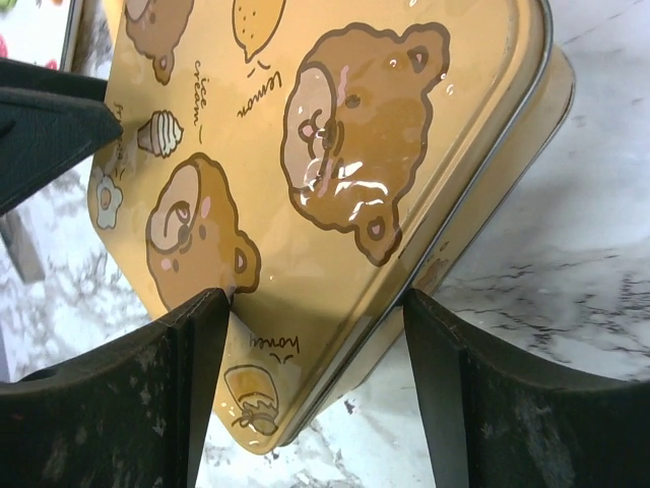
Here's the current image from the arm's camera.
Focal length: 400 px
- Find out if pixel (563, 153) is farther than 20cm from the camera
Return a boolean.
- false
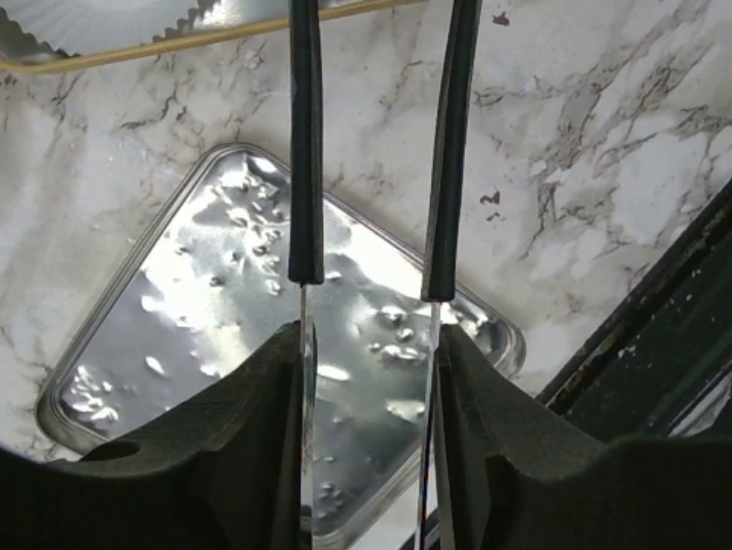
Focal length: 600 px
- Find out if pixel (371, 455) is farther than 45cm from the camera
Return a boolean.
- false
